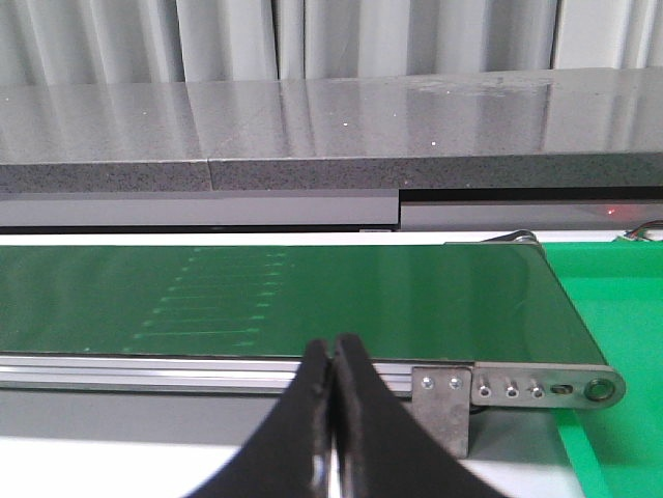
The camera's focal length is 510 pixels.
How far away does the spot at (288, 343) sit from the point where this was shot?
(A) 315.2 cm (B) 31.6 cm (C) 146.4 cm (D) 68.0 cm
B
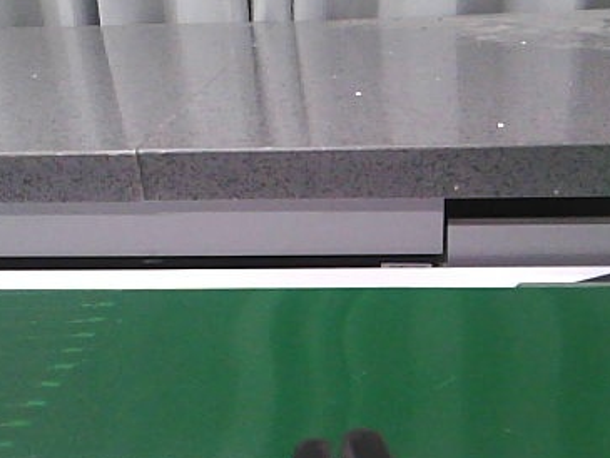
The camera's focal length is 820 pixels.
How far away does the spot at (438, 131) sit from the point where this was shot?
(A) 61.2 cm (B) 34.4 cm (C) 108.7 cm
A
